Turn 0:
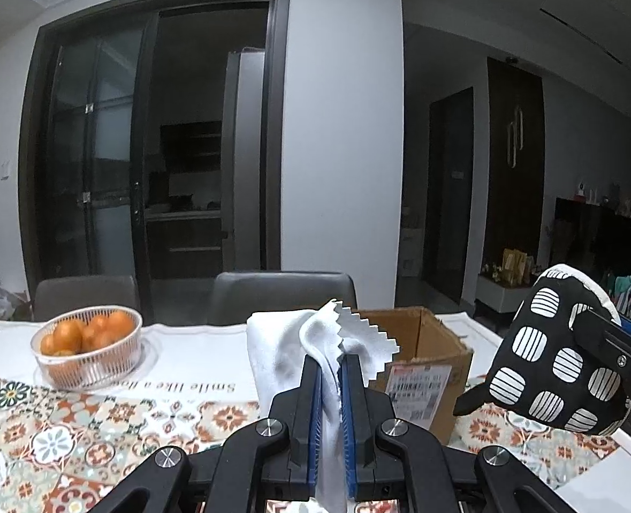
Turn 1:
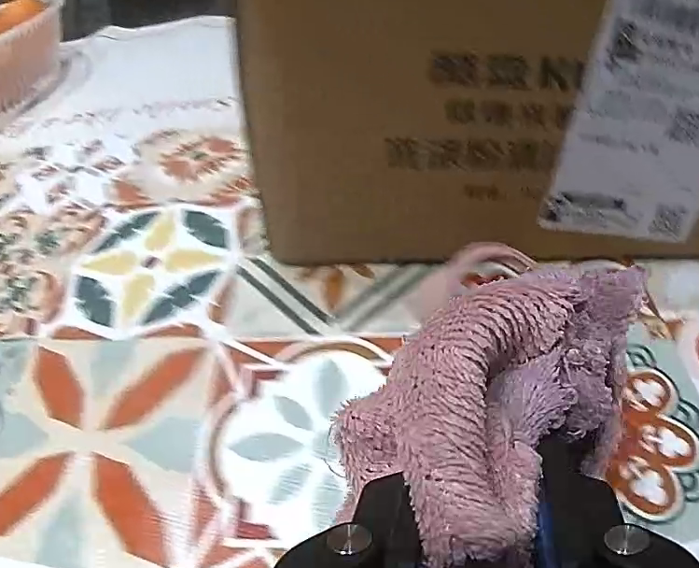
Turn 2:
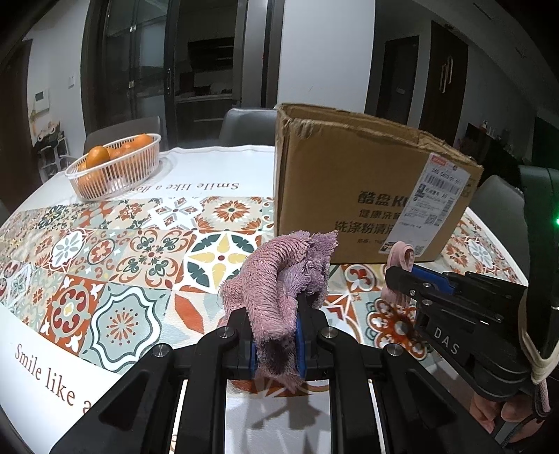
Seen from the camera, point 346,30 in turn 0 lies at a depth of 1.37 m.
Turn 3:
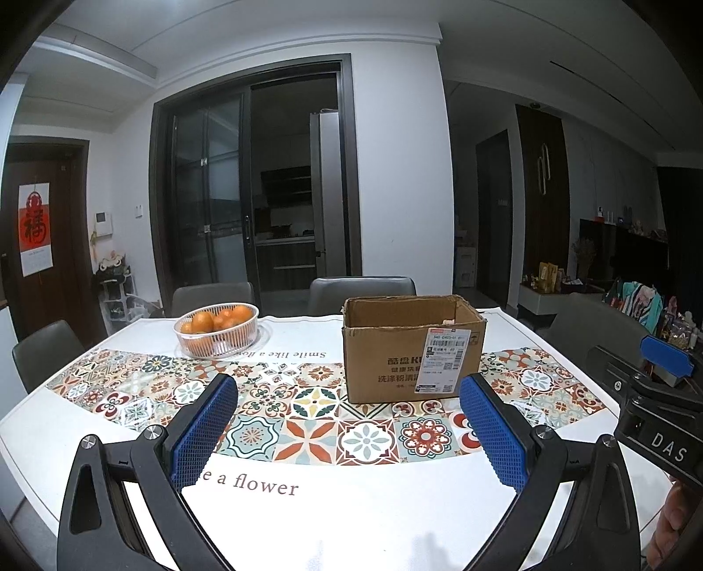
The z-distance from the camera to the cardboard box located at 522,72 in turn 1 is 0.18 m.
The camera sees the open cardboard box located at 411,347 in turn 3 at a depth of 0.41 m.
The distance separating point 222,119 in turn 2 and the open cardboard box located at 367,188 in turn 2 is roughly 3.21 m.
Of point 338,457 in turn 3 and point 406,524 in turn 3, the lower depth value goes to point 406,524 in turn 3.
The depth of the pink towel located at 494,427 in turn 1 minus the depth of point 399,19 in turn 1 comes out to -0.08 m.
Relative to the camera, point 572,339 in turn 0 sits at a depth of 0.13 m.
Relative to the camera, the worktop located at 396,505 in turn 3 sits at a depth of 0.25 m.
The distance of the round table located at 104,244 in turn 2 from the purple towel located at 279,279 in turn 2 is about 0.28 m.
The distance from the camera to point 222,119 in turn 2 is 2.76 m.
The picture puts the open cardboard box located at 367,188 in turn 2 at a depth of 0.17 m.
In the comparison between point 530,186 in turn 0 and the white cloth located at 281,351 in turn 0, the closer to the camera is the white cloth located at 281,351 in turn 0.
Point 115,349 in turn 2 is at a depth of 0.14 m.
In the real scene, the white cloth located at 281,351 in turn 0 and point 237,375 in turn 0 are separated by 0.48 m, point to point.
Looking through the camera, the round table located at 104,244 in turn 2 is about 0.24 m away.
